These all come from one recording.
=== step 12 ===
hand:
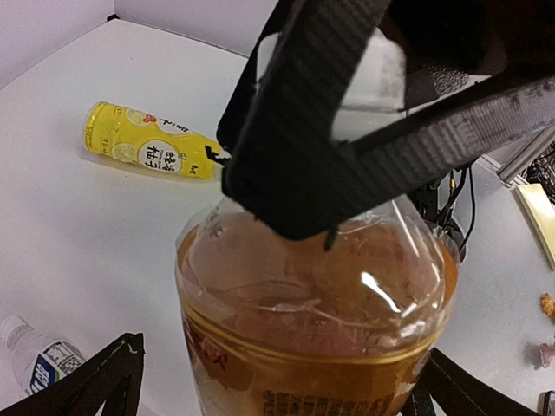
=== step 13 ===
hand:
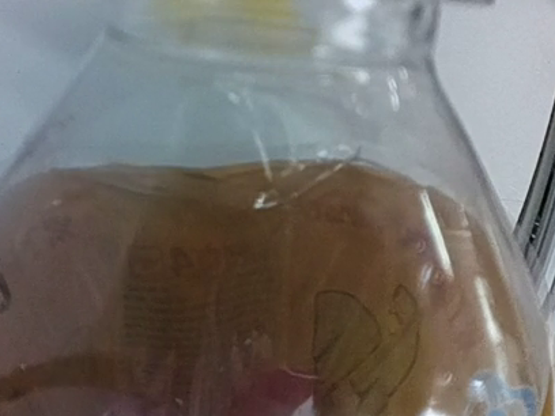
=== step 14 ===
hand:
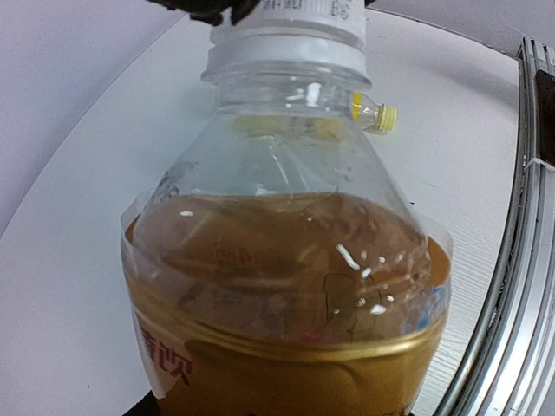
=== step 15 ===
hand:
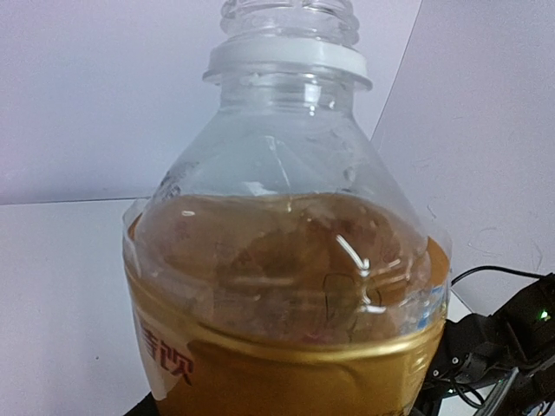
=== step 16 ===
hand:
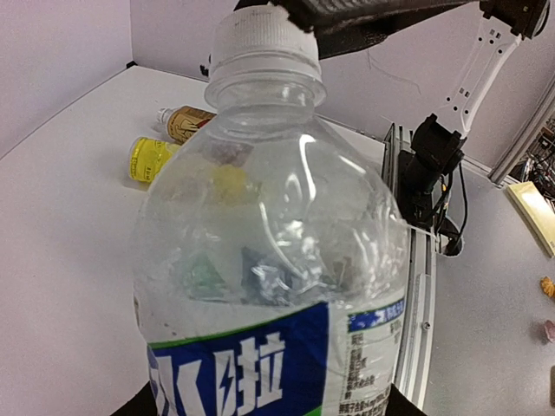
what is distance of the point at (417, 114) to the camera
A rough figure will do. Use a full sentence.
The image puts the point at (417, 114) at a depth of 60 cm.
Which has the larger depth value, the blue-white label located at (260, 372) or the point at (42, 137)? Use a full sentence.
Out of the blue-white label located at (260, 372) and the point at (42, 137), the one further from the camera is the point at (42, 137).
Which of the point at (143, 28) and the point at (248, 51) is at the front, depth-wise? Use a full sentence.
Between the point at (143, 28) and the point at (248, 51), the one more in the foreground is the point at (248, 51).
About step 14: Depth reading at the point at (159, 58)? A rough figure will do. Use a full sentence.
The point at (159, 58) has a depth from the camera of 51 cm.
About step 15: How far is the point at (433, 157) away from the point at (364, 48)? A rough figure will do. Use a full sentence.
The real-world distance between the point at (433, 157) and the point at (364, 48) is approximately 35 cm.
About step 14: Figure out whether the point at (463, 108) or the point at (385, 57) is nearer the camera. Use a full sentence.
The point at (385, 57) and the point at (463, 108) differ in depth, and the closer of them is the point at (463, 108).
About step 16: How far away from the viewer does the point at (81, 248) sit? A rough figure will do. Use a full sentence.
The camera depth at the point at (81, 248) is 35 cm.
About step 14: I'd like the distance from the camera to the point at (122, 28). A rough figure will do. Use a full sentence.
From where the picture was taken, the point at (122, 28) is about 50 cm away.
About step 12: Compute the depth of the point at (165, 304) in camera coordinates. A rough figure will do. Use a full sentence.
From where the picture was taken, the point at (165, 304) is about 27 cm away.
